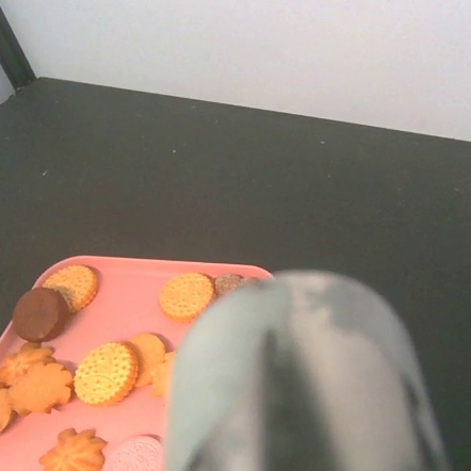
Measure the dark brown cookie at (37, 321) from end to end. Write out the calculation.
Physical size ≈ 4.3 cm
Edges: (28, 340), (53, 290)
Size in pixels = √((53 − 28)² + (340 − 290)²) = 56 px
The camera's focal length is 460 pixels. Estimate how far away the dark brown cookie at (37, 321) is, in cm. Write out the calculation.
Depth = focal length × physical size ÷ size in pixels = 460 × 4.3 ÷ 56 = 35.3 cm
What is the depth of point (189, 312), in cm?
36.9
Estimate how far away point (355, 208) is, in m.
0.452
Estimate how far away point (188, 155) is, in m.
0.539
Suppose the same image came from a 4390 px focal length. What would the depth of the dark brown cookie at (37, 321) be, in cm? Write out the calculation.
Depth = focal length × physical size ÷ size in pixels = 4390 × 4.3 ÷ 56 = 337.1 cm
